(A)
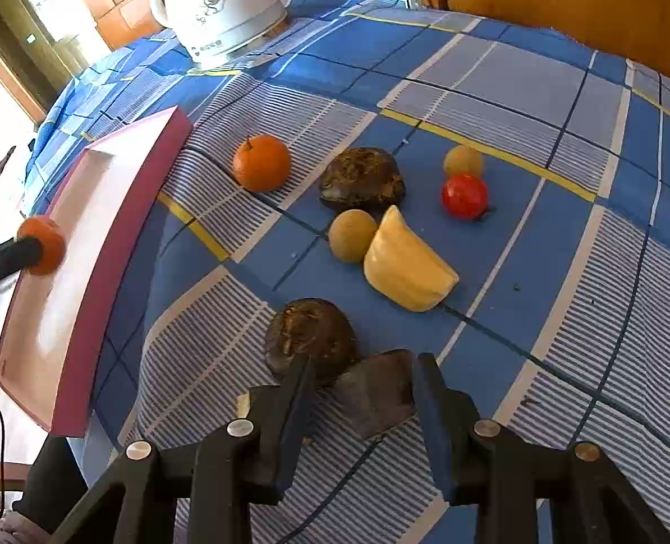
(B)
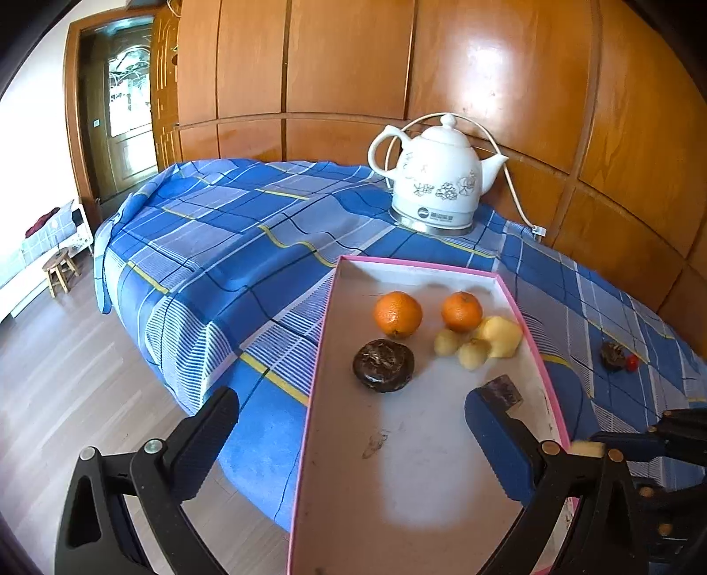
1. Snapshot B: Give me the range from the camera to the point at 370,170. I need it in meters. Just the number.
0.625
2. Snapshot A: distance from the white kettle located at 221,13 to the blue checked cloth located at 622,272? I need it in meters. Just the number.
0.467
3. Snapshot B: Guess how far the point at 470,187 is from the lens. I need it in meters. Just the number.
0.362
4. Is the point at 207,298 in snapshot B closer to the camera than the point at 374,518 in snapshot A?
No
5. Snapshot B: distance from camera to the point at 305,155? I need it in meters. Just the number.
0.699
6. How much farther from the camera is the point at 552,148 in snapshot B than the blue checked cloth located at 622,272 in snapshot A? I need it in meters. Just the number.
0.220
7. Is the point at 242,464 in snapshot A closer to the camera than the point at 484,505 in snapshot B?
Yes
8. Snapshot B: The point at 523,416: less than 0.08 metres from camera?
No
